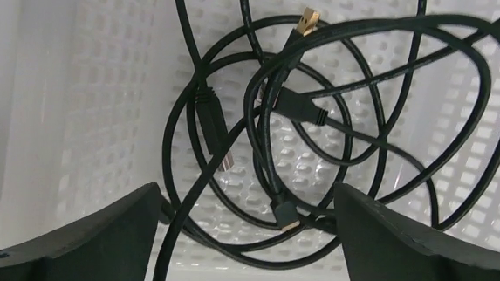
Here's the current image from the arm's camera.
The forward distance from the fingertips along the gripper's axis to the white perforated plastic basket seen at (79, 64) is 0.02 m.
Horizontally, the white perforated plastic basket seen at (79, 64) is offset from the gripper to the left.
